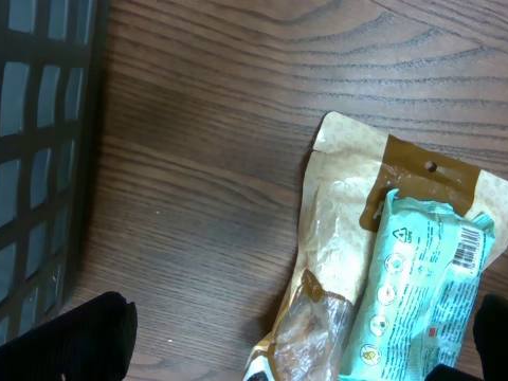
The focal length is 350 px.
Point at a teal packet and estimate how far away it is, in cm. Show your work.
Location: (432, 247)
Edges: (368, 284), (470, 311)
Size in the image = sqrt((470 - 368)**2 + (311 - 284)**2) = 106 px
Physical size ~ 6.6 cm
Depth = focal length * physical size / size in the image = 350 * 6.6 / 106 = 21.8 cm
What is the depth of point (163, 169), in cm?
22.8
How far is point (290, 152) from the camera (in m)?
0.227
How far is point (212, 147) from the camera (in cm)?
22.5
